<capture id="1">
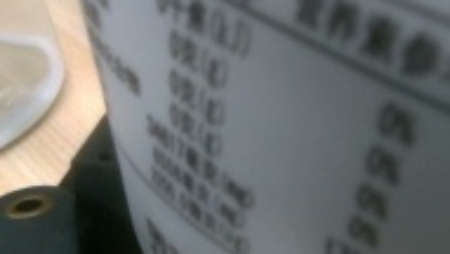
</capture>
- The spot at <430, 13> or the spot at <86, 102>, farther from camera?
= spot at <86, 102>
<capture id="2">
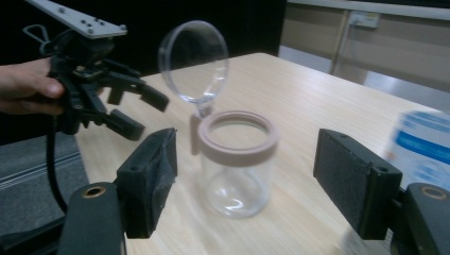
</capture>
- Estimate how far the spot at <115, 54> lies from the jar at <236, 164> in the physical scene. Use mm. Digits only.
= 890
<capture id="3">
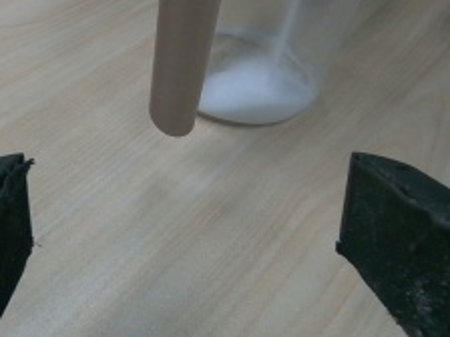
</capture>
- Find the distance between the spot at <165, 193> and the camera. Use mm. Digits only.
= 163
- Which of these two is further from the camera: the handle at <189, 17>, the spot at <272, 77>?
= spot at <272, 77>
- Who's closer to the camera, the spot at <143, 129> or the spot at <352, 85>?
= spot at <143, 129>
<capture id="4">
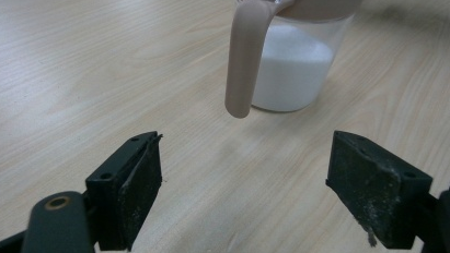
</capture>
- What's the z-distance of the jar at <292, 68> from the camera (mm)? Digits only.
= 156
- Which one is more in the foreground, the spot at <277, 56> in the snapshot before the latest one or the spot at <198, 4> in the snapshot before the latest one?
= spot at <198, 4> in the snapshot before the latest one
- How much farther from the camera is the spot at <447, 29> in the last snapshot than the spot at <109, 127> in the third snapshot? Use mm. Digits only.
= 116
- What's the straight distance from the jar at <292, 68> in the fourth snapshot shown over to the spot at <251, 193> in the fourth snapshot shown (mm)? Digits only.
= 85
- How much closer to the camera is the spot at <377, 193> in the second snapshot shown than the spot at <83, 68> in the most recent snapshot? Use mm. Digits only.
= 146
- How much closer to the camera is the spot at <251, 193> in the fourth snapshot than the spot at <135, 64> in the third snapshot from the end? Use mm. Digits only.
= 818
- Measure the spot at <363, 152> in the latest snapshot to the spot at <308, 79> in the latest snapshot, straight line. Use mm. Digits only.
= 100
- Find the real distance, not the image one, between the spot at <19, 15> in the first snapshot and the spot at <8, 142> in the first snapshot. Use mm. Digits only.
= 42
